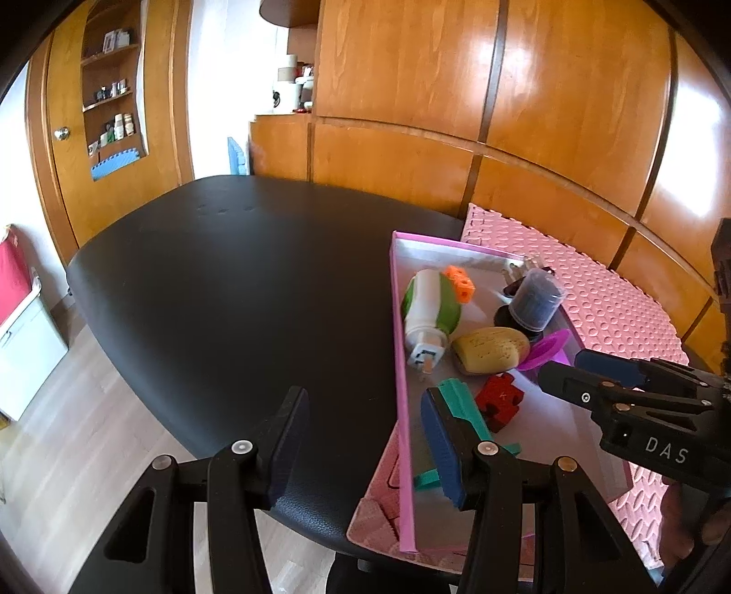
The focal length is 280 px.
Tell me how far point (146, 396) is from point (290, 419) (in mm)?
235

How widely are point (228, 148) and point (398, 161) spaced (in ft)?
2.671

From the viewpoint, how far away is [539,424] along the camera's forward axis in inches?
7.08

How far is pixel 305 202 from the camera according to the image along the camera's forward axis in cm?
52.0

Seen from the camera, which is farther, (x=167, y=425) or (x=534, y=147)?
(x=534, y=147)

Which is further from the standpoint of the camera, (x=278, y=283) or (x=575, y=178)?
(x=575, y=178)

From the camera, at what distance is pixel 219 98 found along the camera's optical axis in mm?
1000

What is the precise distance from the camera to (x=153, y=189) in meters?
1.214

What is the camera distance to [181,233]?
41.4cm

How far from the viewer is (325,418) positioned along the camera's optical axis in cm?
20.0

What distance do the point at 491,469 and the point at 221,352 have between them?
0.806ft

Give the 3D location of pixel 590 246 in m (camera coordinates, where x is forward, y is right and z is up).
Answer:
(0.444, 0.489, 0.156)

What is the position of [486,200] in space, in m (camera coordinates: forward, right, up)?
(0.505, 0.253, 0.243)

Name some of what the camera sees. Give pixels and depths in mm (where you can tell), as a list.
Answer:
- black disc (502, 317): 247 mm
- pink-rimmed tray (402, 411): 155 mm
- pink foam mat (608, 297)
- black table (238, 283): 317 mm

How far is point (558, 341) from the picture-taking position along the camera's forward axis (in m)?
0.188

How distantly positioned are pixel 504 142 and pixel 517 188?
98 mm

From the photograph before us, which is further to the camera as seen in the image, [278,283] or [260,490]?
[278,283]

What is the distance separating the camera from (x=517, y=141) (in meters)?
0.397
